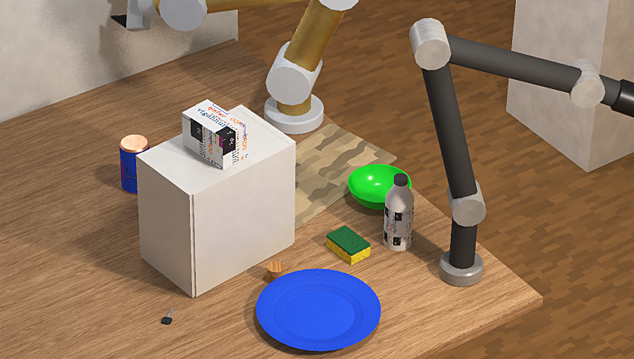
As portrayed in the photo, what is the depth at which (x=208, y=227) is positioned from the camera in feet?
13.35

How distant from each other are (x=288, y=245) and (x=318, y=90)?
207.4cm

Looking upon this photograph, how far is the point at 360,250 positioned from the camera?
13.914 ft

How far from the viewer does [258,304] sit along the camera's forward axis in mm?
4110

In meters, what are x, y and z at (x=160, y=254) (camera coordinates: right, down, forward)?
(-0.330, 0.158, 4.182)

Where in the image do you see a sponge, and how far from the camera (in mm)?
[348, 244], 4250 mm

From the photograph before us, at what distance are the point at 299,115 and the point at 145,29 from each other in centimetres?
40.9

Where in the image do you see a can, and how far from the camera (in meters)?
(128,160), 4.373 meters

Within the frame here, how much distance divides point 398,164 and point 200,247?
1.99m

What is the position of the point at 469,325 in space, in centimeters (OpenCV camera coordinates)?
(31.6, 30.2, 409.8)

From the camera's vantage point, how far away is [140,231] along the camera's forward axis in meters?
4.21

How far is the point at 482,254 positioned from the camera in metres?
4.28

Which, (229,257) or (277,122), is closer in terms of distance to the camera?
(229,257)

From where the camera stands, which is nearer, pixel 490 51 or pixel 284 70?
pixel 490 51

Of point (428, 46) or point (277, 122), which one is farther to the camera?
point (277, 122)

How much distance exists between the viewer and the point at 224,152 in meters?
4.03

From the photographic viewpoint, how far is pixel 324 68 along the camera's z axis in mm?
6415

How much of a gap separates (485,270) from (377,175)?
37.5 centimetres

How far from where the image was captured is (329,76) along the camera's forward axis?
20.923 ft
